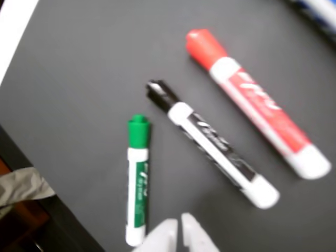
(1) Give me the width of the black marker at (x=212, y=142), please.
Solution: 1.8cm
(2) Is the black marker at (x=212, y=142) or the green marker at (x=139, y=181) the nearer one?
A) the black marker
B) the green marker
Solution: A) the black marker
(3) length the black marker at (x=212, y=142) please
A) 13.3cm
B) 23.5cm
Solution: A) 13.3cm
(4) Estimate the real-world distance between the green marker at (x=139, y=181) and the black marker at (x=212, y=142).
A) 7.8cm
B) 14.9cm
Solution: A) 7.8cm
